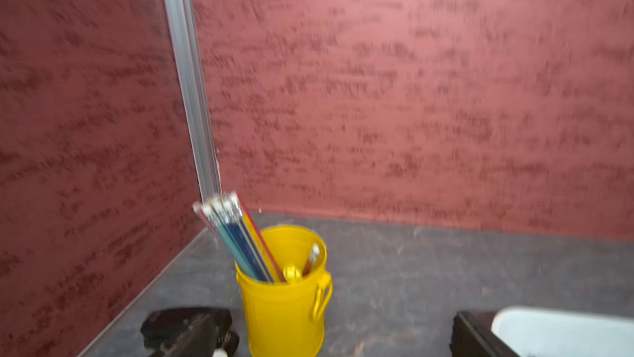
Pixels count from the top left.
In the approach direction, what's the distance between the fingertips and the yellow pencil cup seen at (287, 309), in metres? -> Approx. 0.101 metres.
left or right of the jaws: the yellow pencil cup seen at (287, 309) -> Left, that's it.
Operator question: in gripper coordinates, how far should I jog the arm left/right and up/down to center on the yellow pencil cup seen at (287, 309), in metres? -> The in-plane displacement from the gripper axis to the yellow pencil cup seen at (287, 309) amounts to 0.043 metres left and 0.120 metres down.
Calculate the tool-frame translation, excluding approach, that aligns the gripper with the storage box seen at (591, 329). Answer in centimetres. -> To center the storage box seen at (591, 329) on the tool axis, the gripper moves 29.9 centimetres right and 17.8 centimetres down.
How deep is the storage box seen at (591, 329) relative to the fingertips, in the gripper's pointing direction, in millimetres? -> The storage box seen at (591, 329) is 120 millimetres ahead.
